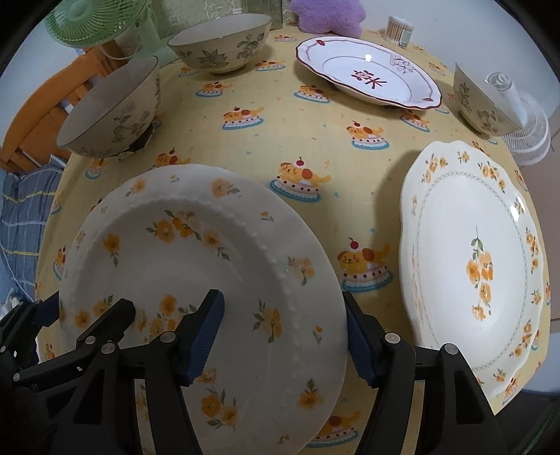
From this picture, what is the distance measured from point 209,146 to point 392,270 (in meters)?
0.175

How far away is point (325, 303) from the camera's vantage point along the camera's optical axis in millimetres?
97

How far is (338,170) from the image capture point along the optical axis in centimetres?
15.6

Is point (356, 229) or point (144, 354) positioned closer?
point (144, 354)

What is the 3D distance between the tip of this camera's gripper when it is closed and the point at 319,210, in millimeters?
65

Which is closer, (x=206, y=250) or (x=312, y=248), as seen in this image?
(x=312, y=248)

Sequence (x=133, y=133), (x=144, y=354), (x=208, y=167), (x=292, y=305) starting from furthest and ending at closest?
(x=133, y=133) → (x=208, y=167) → (x=292, y=305) → (x=144, y=354)

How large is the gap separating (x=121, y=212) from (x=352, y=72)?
0.284 m

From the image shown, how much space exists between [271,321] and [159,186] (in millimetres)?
105

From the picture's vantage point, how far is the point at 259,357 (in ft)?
0.357

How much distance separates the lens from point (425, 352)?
0.066 metres

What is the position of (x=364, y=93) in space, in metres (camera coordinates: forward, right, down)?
(0.144, 0.074, -0.125)

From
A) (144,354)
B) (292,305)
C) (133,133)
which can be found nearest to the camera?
(144,354)

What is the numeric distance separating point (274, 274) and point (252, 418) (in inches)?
3.41

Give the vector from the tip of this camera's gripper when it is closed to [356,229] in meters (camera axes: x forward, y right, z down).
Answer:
(0.012, 0.052, -0.044)

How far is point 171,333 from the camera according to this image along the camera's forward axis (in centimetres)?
7.5

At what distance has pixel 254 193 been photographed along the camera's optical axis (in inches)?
4.48

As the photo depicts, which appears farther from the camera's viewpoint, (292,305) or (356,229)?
(356,229)

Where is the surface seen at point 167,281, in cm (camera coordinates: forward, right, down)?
(12.8, -7.3, 2.7)

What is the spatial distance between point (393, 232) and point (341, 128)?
10.2cm

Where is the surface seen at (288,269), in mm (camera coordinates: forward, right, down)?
(103, 5, 14)

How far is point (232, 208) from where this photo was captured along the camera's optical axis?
11.2 cm

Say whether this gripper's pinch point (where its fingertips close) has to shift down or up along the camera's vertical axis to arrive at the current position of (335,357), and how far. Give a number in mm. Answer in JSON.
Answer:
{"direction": "down", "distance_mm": 19}

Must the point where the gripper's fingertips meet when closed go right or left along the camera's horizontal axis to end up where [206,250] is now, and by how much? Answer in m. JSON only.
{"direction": "left", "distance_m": 0.045}

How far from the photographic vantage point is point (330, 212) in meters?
0.145

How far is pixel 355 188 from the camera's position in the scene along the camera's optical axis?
151 millimetres

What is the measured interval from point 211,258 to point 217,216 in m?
0.029
